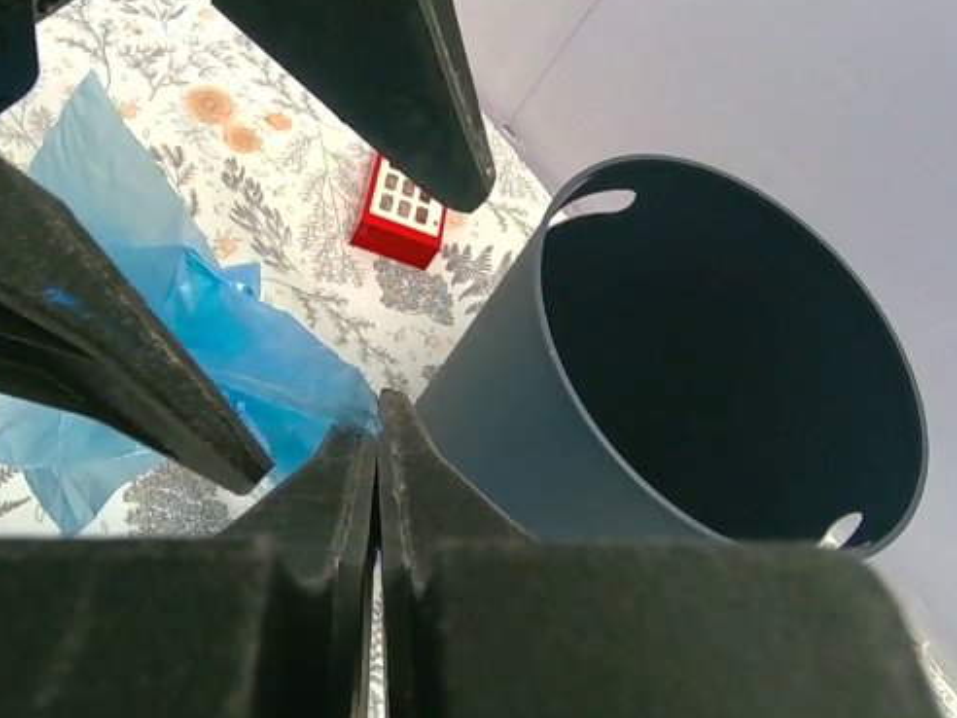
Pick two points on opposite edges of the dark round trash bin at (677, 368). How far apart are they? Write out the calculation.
Physical span ≈ 17.9 cm
Opposite edges: (511, 271), (897, 533)
Span in pixels = √((897 - 511)² + (533 - 271)²) = 467 px
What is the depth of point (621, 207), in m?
0.391
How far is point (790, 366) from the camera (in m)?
0.393
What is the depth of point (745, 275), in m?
0.400
